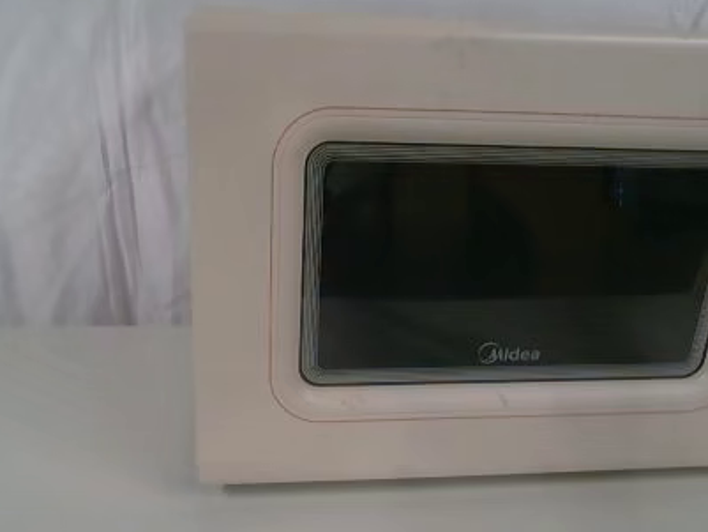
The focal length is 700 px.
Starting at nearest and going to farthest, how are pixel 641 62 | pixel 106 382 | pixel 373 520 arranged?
pixel 641 62 < pixel 373 520 < pixel 106 382

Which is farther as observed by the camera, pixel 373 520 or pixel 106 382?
pixel 106 382

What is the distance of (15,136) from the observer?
627mm

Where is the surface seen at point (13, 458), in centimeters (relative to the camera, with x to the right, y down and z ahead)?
(-21.0, 11.8, 41.0)

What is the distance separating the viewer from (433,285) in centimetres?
35.7

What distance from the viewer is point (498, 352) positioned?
14.80 inches

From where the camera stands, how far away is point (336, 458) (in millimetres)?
373

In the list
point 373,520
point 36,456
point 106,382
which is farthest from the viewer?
point 106,382

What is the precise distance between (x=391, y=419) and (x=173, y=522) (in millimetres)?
130

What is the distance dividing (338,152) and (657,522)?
0.263 m

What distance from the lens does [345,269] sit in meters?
0.346

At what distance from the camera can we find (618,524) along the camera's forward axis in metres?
0.375

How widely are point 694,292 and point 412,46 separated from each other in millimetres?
203

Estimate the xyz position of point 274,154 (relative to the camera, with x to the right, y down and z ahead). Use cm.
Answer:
(-3.6, -4.9, 31.6)

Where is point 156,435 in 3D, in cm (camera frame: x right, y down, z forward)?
(-12.9, 11.0, 44.2)

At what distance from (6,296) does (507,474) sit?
515mm

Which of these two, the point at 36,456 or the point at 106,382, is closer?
the point at 36,456

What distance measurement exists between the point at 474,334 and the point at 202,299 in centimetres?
14.2

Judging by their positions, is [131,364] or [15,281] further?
[15,281]

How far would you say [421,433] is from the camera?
376 mm

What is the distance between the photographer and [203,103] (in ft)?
0.997

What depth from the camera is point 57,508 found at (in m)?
0.369

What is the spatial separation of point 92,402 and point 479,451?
27.0 cm
